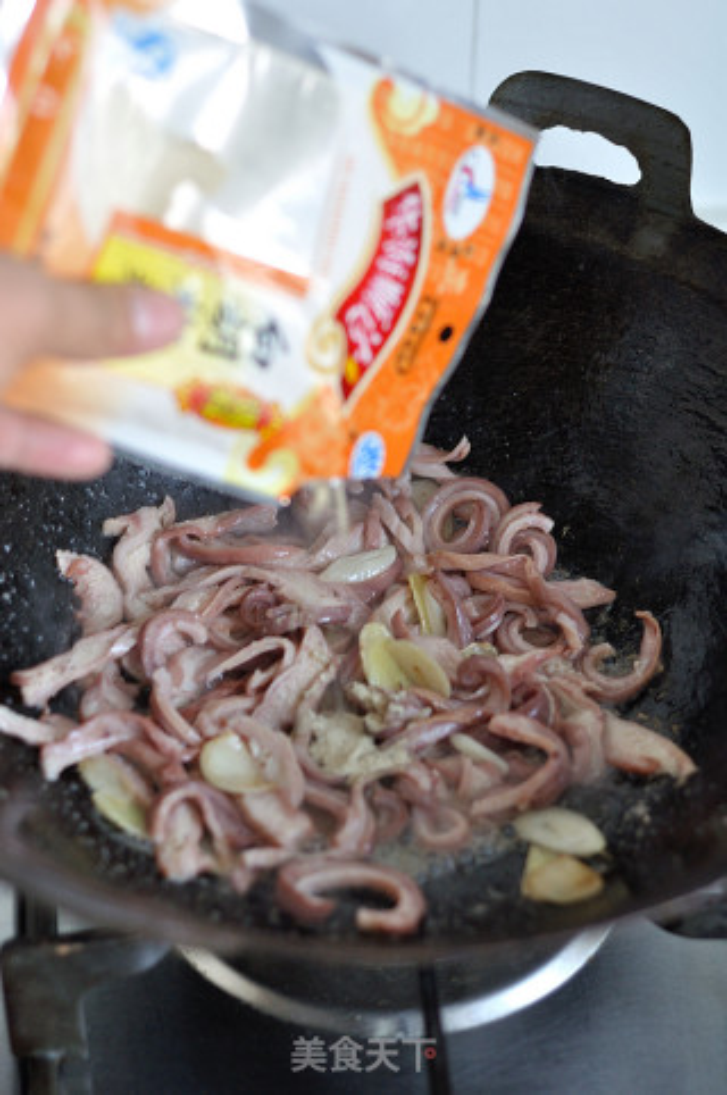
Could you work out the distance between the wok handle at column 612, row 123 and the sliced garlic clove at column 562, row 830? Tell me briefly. approx 9.5 inches
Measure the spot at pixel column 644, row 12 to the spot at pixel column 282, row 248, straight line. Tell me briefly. 14.8 inches
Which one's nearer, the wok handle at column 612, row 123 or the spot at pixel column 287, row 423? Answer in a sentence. It looks like the spot at pixel column 287, row 423 is nearer.
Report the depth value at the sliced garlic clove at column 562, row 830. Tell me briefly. Roughly 20.7 inches from the viewpoint.
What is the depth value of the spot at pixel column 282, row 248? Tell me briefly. Somewhere near 17.7 inches.
